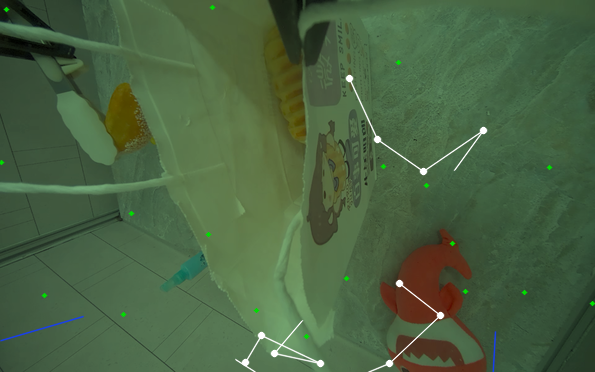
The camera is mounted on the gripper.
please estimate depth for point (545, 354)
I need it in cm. That's 30.4 cm.
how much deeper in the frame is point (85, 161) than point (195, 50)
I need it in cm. Roughly 52.8 cm.
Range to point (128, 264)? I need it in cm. That's 61.5 cm.
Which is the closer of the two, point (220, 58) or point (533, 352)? Point (220, 58) is closest.
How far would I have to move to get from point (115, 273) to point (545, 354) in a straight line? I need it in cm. It comes to 93.1 cm.
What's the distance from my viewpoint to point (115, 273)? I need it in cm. Depth: 58.3 cm.
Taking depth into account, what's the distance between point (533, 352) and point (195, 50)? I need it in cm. My estimate is 57.3 cm.
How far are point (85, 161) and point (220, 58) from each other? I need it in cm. 84.8 cm or so.
